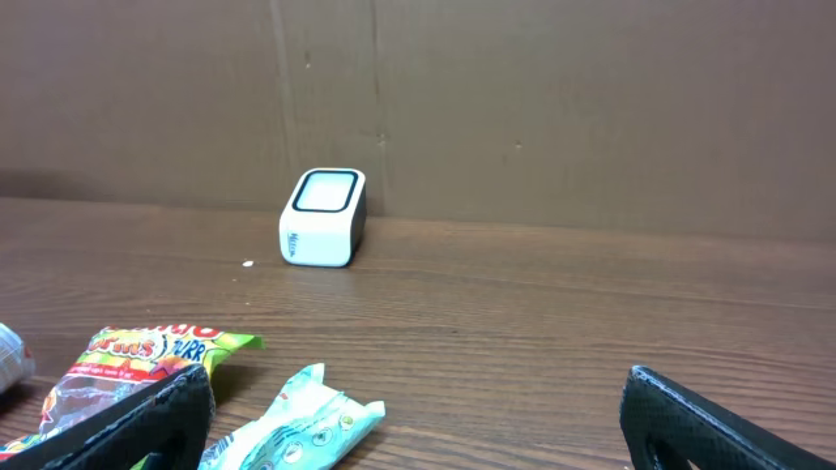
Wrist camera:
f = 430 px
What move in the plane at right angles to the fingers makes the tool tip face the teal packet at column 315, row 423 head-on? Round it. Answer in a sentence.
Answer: Shift it 6 centimeters left and 14 centimeters down.
